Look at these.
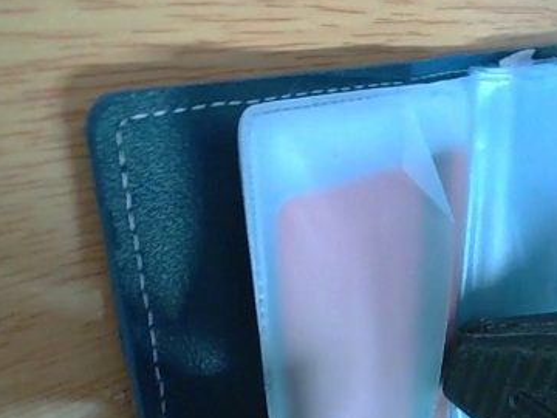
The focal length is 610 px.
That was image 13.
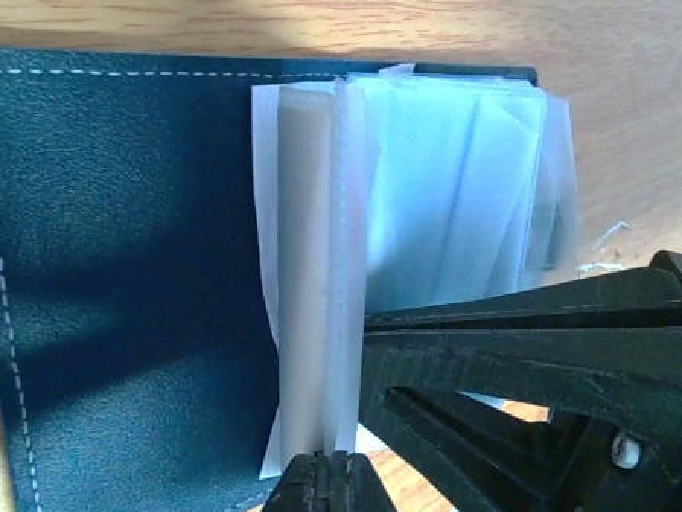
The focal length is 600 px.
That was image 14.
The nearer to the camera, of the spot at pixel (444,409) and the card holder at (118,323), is the card holder at (118,323).
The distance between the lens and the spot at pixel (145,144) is 106 mm.
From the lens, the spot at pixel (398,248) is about 148 mm away.
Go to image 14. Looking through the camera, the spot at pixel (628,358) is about 109 mm away.
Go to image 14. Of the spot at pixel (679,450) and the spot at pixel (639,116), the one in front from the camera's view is the spot at pixel (679,450).
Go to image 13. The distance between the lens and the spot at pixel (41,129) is 80 mm.
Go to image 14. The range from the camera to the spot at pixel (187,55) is 109 mm.
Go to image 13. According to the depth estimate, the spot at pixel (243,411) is 102 mm from the camera.
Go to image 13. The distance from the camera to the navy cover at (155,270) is 89 mm.
